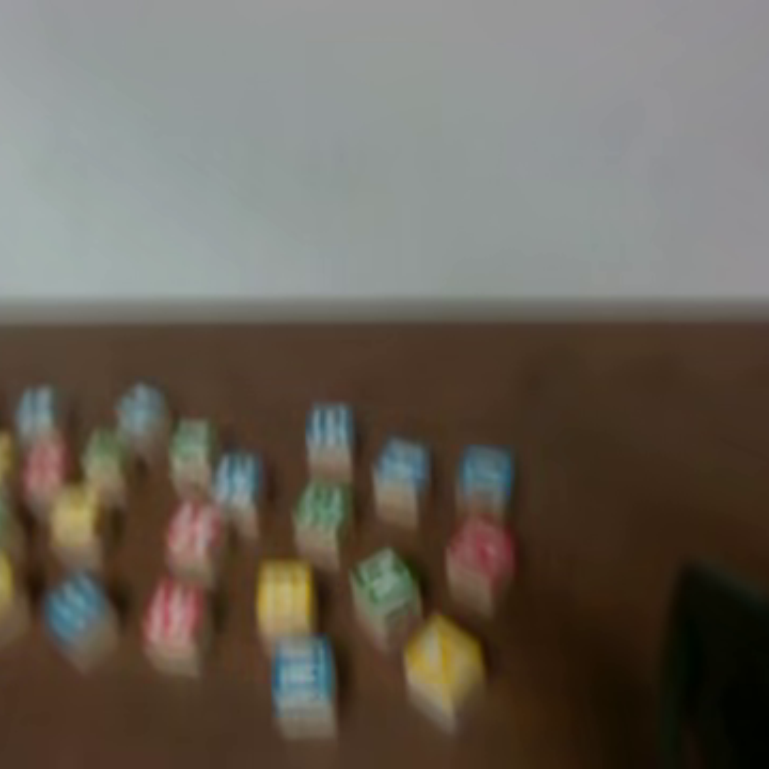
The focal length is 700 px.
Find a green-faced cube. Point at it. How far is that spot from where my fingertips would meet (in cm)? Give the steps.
Where the fingertips would meet: pixel (297, 635), depth ~ 9.5 cm
Green-faced cube: pixel (387, 607), depth ~ 38.4 cm
Forward = object depth - fingertip depth = 38.4 - 9.5 = 28.9 cm
Right of the fingertips ~ 5.0 cm
Down from the fingertips ~ 9.1 cm
Total distance = sqrt(forward**2 + right**2 + down**2) = sqrt(28.9**2 + 5.0**2 + 9.1**2) = 30.7 cm
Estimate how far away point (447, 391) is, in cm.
53.9
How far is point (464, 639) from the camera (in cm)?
35.9
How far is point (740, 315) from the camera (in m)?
0.540
